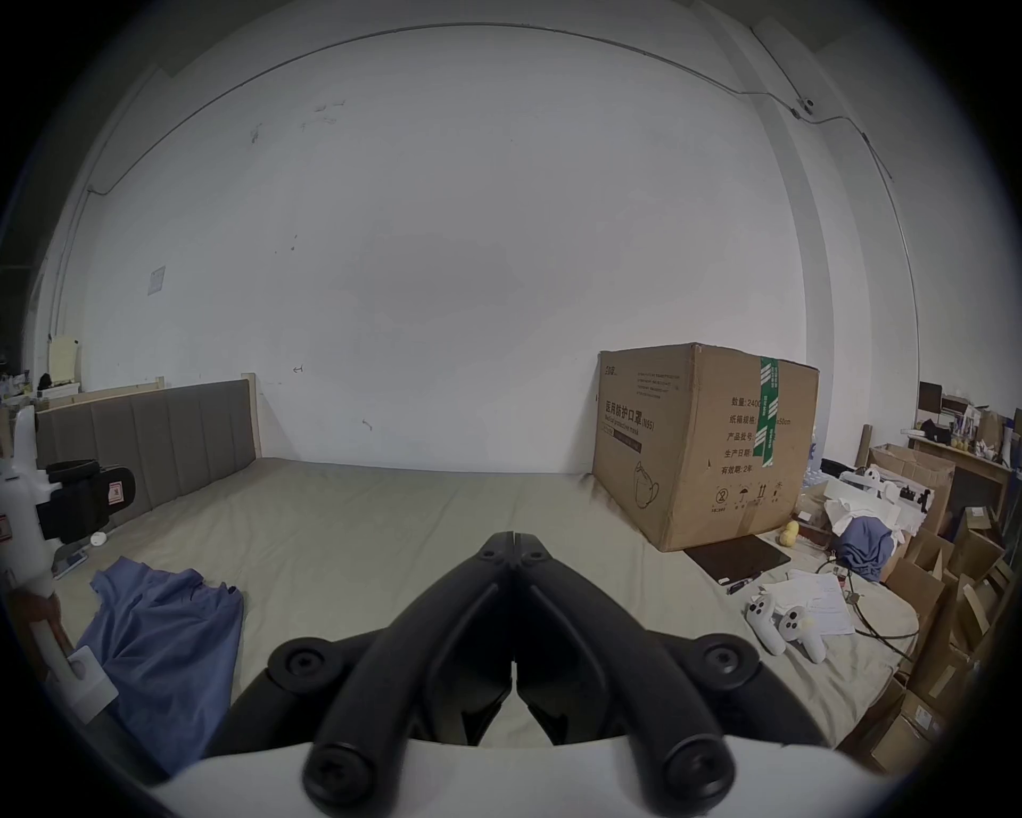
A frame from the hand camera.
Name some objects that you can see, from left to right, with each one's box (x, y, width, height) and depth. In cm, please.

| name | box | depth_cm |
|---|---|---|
| large cardboard box | [594, 343, 225, 208] | 59.1 |
| dark brown flat board | [684, 535, 106, 50] | 54.3 |

